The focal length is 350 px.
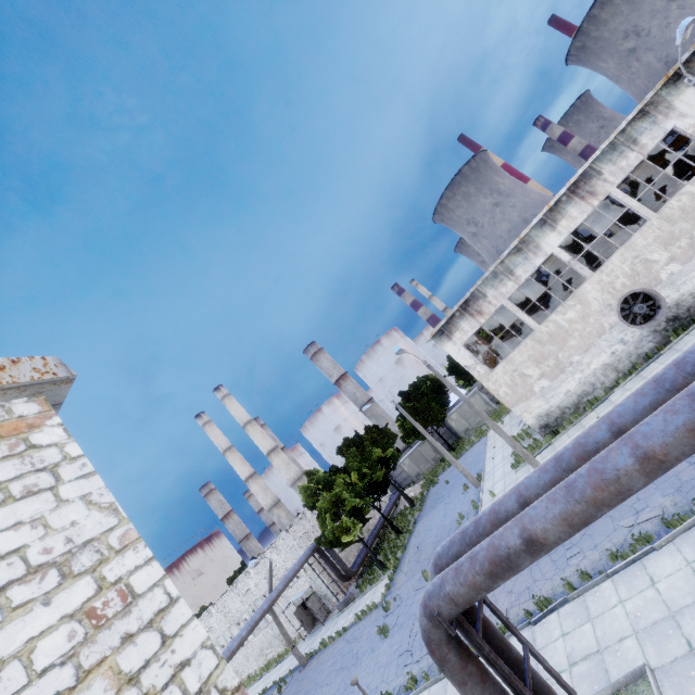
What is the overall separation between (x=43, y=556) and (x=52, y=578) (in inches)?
8.9

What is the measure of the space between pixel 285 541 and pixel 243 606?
32.1 feet

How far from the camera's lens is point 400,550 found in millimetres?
29344

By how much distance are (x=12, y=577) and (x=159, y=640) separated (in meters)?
1.40

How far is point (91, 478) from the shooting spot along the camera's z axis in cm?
403

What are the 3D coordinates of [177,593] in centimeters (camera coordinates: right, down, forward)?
(-181, 262, 370)

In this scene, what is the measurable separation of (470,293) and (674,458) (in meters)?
19.7

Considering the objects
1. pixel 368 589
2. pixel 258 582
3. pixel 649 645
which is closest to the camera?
pixel 649 645

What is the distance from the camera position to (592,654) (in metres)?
9.02

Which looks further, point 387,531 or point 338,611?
point 387,531

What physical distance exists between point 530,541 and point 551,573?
34.5 feet

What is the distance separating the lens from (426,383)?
50406mm

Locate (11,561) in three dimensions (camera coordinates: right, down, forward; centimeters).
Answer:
(-300, 191, 310)

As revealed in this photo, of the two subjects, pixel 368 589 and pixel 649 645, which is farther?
pixel 368 589

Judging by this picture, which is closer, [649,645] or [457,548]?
[457,548]

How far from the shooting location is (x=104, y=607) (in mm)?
3256

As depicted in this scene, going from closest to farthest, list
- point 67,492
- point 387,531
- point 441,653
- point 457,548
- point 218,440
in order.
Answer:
point 67,492
point 441,653
point 457,548
point 387,531
point 218,440

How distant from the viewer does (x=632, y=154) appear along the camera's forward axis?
19.3 meters

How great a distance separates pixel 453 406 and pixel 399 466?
12.1 m

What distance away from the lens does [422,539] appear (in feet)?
88.1

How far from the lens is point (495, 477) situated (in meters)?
24.7

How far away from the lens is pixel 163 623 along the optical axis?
343cm

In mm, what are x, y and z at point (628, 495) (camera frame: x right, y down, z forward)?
(3629, 1916, 4492)
